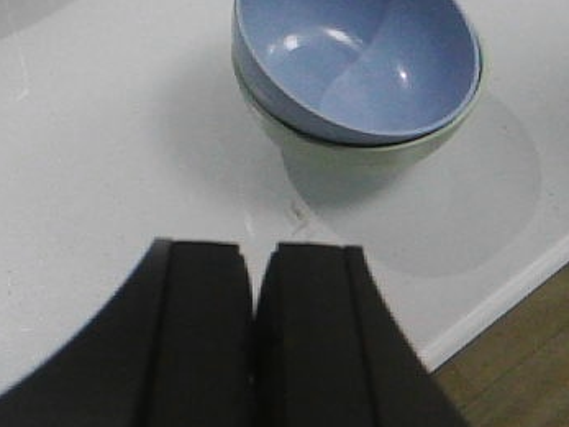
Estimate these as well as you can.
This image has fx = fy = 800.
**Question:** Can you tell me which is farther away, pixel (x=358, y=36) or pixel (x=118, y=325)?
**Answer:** Pixel (x=358, y=36).

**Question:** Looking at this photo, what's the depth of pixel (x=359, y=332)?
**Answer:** About 96 mm.

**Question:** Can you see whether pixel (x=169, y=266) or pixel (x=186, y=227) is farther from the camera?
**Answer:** Pixel (x=186, y=227).

